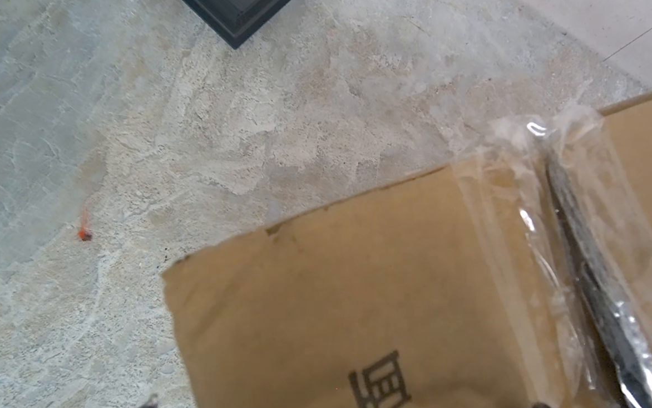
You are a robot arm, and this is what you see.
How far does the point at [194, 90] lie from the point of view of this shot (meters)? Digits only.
0.268

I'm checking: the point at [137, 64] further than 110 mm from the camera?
Yes.

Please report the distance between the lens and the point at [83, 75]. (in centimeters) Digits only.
24.7

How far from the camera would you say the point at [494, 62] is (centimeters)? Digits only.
37.7

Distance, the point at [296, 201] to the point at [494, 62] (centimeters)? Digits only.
26.0

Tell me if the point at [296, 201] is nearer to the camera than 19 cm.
No.

